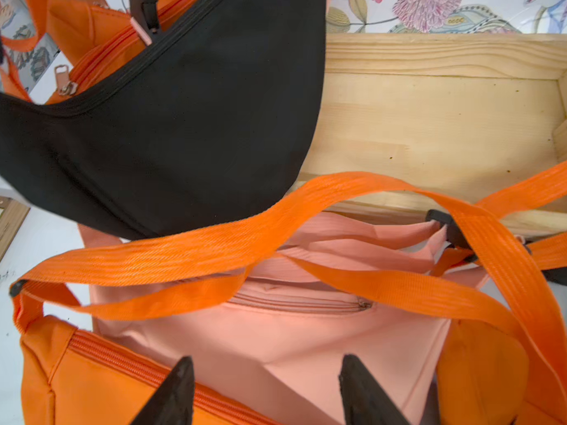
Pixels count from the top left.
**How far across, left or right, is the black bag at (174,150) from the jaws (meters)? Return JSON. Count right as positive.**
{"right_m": -0.066}

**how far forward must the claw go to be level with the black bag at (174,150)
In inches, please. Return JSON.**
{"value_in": 4.9}

